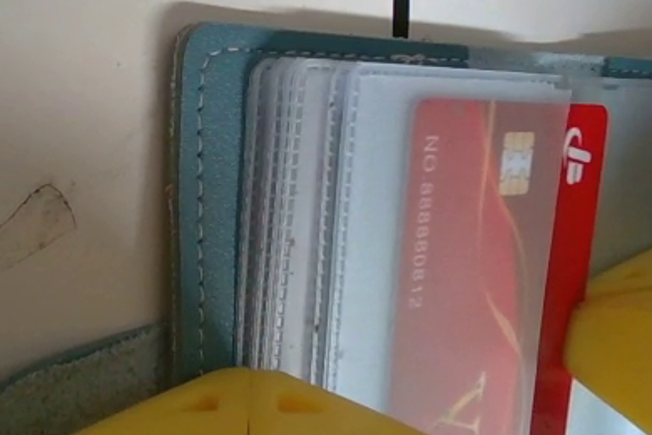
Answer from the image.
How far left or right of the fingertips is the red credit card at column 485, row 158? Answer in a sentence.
The side offset from the fingertips to the red credit card at column 485, row 158 works out to 38mm to the right.

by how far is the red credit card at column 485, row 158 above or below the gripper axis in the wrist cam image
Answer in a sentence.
Measured in the wrist cam image, the red credit card at column 485, row 158's vertical distance from the end effector's aim line is 26mm up.

